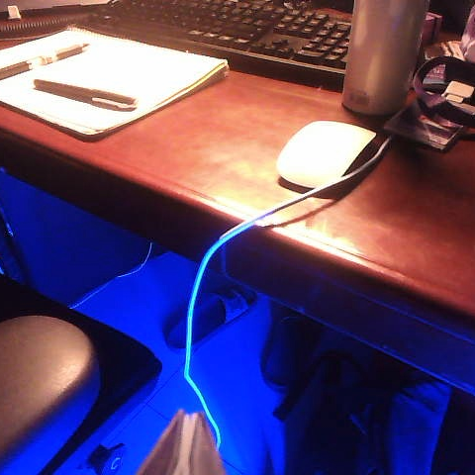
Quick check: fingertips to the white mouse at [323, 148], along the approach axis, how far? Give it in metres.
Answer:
Close to 0.304 m.
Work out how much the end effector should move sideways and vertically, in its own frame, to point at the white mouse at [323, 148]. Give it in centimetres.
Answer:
To line the gripper up with the white mouse at [323, 148] in its own frame, it should move 8.1 cm to the right and 3.8 cm down.
